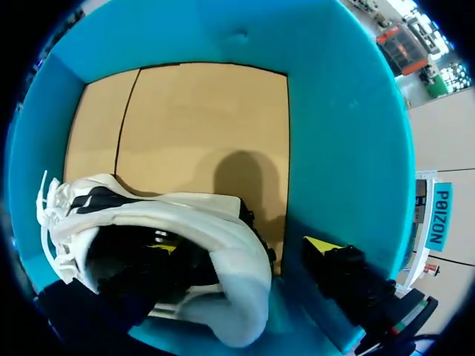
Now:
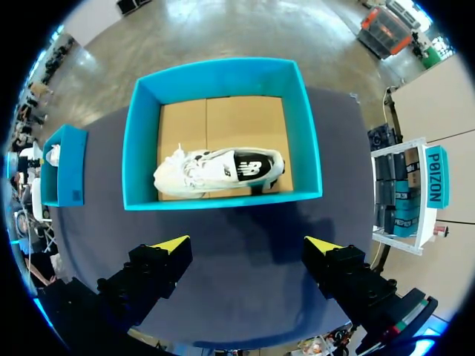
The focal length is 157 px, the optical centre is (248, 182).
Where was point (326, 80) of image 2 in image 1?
hidden
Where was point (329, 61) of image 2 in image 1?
hidden
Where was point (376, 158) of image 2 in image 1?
hidden
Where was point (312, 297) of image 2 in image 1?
out of view
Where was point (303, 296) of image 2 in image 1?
out of view
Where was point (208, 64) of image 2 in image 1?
out of view
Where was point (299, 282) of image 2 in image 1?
out of view
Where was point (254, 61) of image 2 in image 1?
out of view
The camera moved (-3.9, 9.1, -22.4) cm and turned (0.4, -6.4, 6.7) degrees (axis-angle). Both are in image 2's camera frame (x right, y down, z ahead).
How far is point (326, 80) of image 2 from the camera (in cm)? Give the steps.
Match in image 1: hidden, so can't triangulate
Depth ≈ 127.9 cm
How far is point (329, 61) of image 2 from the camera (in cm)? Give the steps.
Match in image 1: hidden, so can't triangulate
Depth ≈ 130.2 cm
